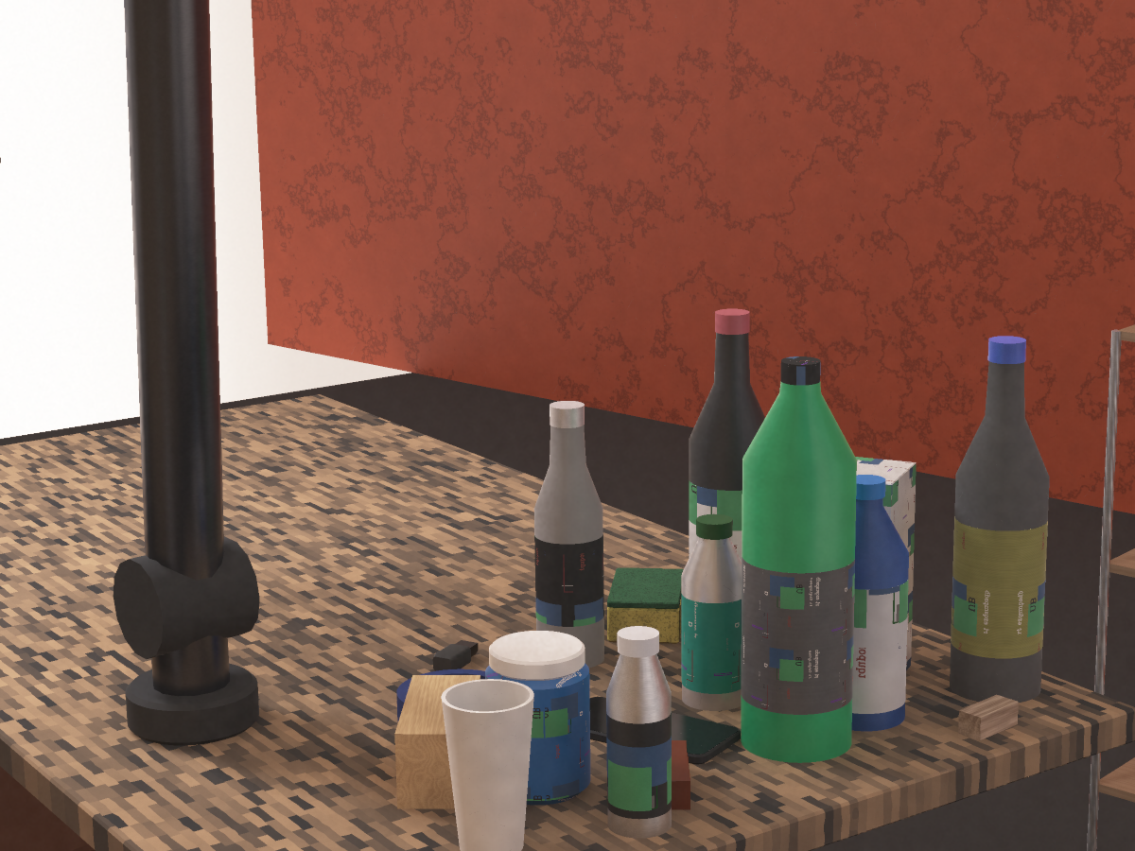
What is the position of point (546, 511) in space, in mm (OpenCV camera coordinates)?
(-18, 74, 1881)

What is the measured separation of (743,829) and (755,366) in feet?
14.403

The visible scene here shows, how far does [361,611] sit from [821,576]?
561 mm

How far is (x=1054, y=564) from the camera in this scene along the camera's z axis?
16.009 ft

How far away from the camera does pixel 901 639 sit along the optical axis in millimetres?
1758

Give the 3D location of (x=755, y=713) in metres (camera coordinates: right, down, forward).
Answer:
(0.147, 0.225, 1.712)

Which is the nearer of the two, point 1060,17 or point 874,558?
point 874,558

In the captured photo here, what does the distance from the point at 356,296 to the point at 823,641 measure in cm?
538.0

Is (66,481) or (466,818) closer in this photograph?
(466,818)

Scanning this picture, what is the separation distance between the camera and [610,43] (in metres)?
6.056

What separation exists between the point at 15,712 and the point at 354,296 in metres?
5.181

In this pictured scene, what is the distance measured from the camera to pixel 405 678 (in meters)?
1.894

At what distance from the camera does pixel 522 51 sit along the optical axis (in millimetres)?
6281

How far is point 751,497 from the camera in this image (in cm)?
167.4

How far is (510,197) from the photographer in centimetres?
642.4

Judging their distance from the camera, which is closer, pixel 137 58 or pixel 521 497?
pixel 137 58

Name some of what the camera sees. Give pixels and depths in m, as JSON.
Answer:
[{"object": "cup", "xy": [489, 760], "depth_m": 1.517}, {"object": "block", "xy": [987, 717], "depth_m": 1.743}]

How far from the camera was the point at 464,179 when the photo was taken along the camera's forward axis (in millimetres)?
6535
